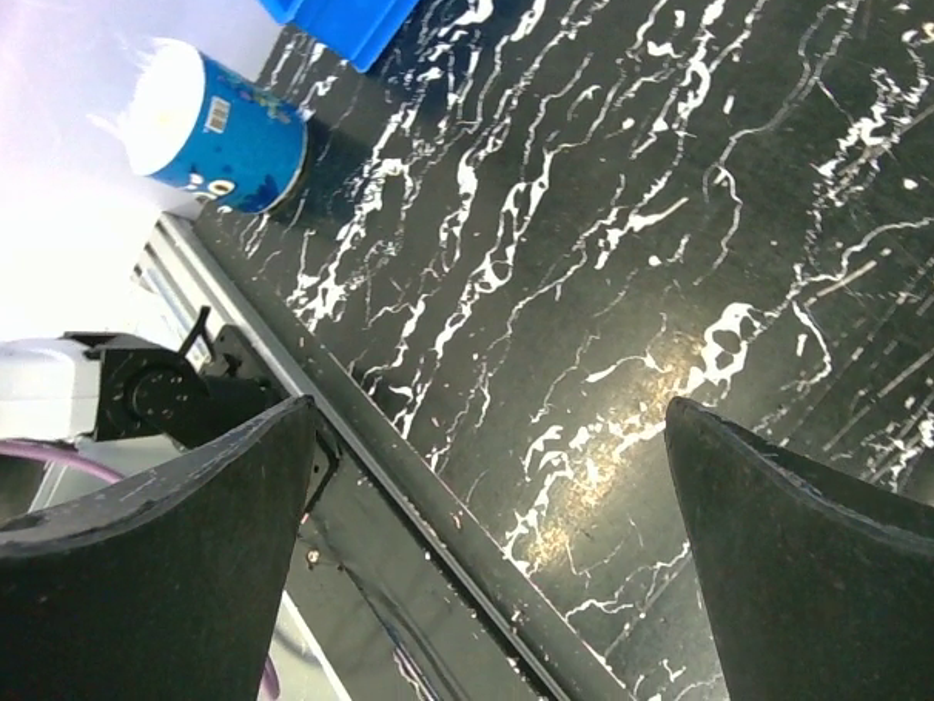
Aligning the TCP with the blue bin at (350, 3) requires a shift to the left.
Straight-line range from the fingertips to the blue can: forty-three centimetres.
Along the gripper's pointing direction, the blue bin at (350, 3) lies ahead of the fingertips by forty-one centimetres.
